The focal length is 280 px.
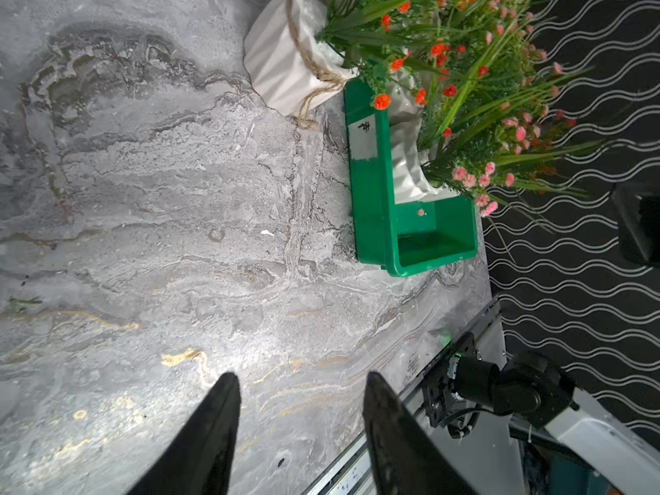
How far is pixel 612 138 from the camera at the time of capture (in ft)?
1.82

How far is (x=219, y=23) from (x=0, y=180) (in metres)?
0.20

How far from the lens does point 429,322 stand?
0.48 metres

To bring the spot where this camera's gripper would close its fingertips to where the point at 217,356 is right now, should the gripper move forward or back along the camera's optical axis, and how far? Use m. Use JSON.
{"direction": "forward", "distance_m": 0.125}

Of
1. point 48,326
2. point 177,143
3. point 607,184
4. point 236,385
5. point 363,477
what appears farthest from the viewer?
point 607,184

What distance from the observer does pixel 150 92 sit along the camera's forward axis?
0.622 feet

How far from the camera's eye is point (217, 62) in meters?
0.23

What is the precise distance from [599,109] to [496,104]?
0.46 meters

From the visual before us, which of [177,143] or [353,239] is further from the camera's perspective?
[353,239]

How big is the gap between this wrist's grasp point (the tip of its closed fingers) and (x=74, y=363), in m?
0.16

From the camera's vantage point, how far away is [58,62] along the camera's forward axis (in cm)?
15.3

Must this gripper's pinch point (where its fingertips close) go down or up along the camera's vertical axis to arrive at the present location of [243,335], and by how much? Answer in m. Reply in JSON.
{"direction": "down", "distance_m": 0.025}

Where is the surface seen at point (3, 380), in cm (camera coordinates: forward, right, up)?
(13.6, -17.7, -6.8)

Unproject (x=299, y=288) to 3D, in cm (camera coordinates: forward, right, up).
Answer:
(28.6, -3.3, -3.9)

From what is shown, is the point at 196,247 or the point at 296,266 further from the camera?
the point at 296,266

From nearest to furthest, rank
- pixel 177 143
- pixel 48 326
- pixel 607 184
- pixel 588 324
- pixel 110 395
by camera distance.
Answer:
1. pixel 48 326
2. pixel 110 395
3. pixel 177 143
4. pixel 607 184
5. pixel 588 324

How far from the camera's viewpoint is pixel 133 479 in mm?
179

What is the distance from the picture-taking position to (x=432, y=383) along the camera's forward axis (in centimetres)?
46.0

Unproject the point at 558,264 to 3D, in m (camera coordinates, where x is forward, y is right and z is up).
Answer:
(0.647, 0.483, -0.031)

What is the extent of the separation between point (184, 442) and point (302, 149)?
0.903ft

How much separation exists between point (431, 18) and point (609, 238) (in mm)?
597

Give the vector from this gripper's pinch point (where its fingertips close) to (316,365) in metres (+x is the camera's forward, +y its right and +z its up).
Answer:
(0.202, -0.007, -0.070)

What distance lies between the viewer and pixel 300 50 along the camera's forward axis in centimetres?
21.2

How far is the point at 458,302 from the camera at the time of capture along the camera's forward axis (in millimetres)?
574

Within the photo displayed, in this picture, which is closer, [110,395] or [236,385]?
[236,385]

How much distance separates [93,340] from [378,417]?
0.594 ft

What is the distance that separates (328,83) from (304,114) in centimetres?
4.0
